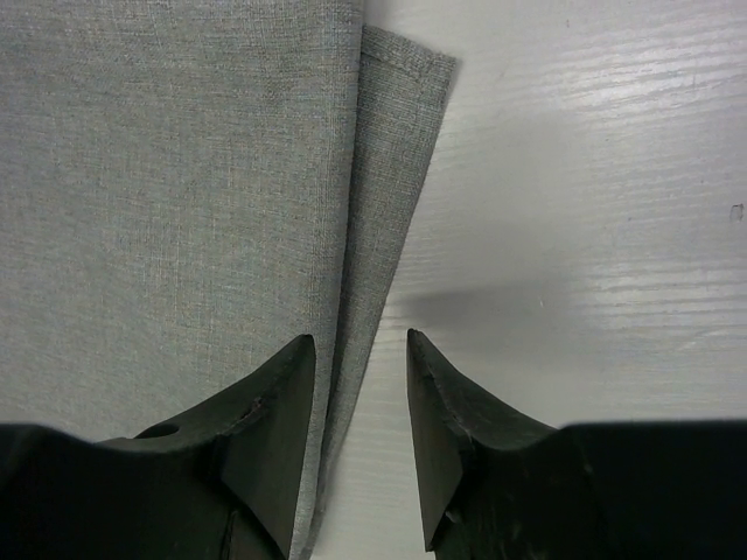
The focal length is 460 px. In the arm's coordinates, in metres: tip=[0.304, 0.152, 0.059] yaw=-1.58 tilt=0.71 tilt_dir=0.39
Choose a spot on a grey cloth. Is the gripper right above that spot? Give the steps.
Grey cloth: pixel (180, 137)
Spot straight below the gripper: (391, 312)
Offset right in the image ≈ -0.085 m
Offset up in the image ≈ 0.068 m
Image right, in the arm's axes = (cos(yaw), sin(yaw)) = (cos(-1.58), sin(-1.58)) = (-0.009, -1.000)
Image up, in the arm's axes = (-sin(yaw), cos(yaw)) = (1.000, -0.009)
Move = offset right * image right + offset up * image up = -0.085 * (-0.009, -1.000) + 0.068 * (1.000, -0.009) = (0.069, 0.084) m
Goal = tip + move = (0.304, 0.152) + (0.069, 0.084) = (0.373, 0.236) m
Length of the move = sqrt(0.069^2 + 0.084^2) = 0.109 m
Lined up (within 0.02 m)? 0.109 >= 0.02, so no
